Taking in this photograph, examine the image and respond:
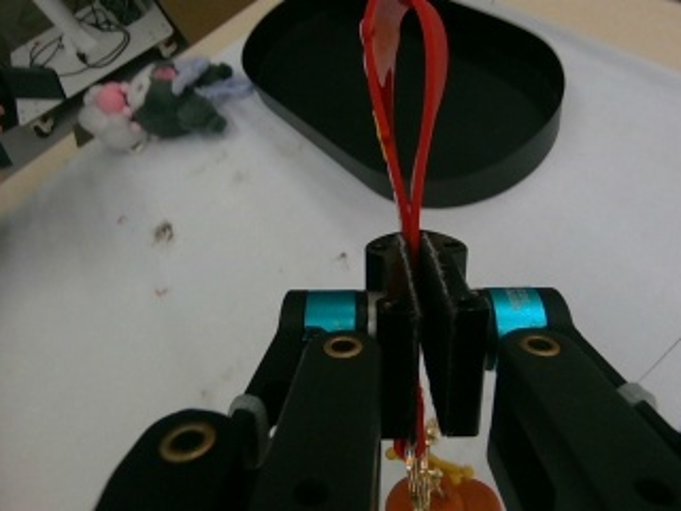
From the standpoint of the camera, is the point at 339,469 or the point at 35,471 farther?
the point at 35,471

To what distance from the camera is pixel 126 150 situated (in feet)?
1.45

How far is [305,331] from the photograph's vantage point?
0.277 ft

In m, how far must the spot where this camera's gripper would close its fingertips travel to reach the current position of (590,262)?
0.18

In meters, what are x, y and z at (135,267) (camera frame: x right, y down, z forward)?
(-0.156, 0.009, 0.359)

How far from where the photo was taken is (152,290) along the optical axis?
1.115 ft

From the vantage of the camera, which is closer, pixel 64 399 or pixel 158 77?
pixel 64 399

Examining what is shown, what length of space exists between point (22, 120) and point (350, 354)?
6.960 ft

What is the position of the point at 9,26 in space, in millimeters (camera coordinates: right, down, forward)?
(-1476, -1023, 2129)

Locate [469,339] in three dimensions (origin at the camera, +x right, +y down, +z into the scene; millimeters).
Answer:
(22, 14, 78)

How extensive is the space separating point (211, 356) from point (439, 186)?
6.89 inches

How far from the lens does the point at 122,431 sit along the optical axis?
28.7 centimetres

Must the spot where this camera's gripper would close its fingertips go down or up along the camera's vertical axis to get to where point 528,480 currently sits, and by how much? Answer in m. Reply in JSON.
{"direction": "down", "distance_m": 0.026}

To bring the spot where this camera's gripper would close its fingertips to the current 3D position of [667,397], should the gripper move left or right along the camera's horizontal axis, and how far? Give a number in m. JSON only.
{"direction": "right", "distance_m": 0.134}

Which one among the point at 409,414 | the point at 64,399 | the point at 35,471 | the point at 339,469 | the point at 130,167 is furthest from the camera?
the point at 130,167

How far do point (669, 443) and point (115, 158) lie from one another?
0.48m

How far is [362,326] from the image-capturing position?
85mm

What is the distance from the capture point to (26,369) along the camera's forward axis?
0.34 meters

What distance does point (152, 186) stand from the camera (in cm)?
40.5

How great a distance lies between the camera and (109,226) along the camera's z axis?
0.39m

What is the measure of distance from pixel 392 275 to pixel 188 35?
6.360ft

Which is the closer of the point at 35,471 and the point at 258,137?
the point at 35,471

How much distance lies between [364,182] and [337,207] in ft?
0.09

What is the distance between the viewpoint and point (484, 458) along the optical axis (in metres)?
0.21

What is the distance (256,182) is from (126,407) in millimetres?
181

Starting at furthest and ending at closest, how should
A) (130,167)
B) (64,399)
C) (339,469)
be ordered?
(130,167) > (64,399) > (339,469)

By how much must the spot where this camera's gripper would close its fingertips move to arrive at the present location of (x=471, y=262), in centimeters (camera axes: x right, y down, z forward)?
(6.2, -0.2, 15.6)
